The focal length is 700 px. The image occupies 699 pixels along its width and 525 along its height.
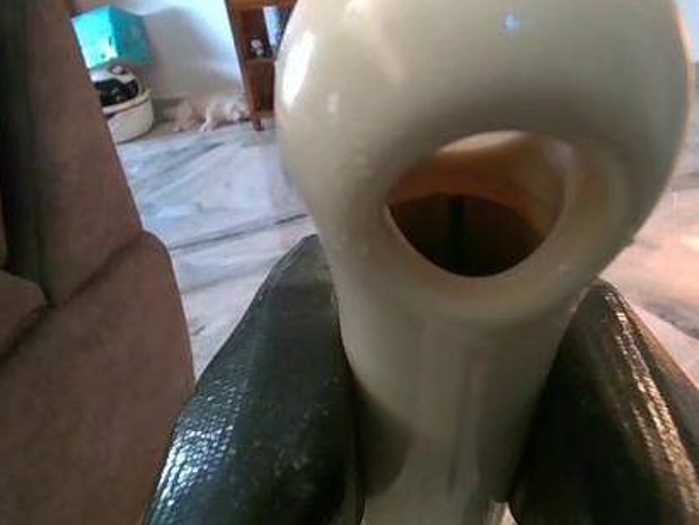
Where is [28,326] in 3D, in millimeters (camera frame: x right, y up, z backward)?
(-366, -72, -813)

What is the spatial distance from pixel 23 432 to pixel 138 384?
0.185 meters

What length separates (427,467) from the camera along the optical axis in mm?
73

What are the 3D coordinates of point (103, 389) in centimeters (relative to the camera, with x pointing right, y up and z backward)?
(-30.7, -15.7, -89.2)

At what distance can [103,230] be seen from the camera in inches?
35.47

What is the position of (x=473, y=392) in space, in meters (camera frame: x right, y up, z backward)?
(0.011, -0.012, -0.063)

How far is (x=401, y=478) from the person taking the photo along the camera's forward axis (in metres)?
0.075

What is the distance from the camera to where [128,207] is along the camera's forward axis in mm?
954

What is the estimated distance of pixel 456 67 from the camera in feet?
0.235

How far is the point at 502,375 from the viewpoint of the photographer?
6.2cm

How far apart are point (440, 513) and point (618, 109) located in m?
0.049

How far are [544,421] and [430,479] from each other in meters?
0.014

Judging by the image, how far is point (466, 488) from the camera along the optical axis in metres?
0.076

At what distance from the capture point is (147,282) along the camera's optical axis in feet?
3.168

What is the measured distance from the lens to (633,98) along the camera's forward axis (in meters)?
0.073

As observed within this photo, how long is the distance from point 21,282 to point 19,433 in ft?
0.549
